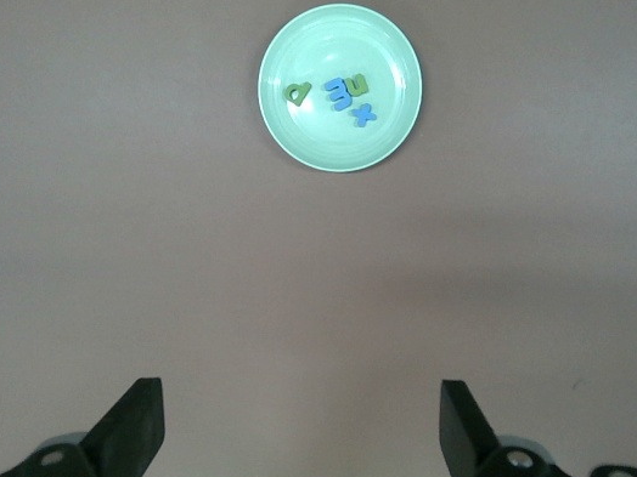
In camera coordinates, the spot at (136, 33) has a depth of 59.6 cm.
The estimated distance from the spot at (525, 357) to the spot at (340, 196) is 34.1 cm.
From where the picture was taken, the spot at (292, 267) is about 64.1 cm away.
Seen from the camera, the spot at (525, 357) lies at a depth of 64.7 cm.
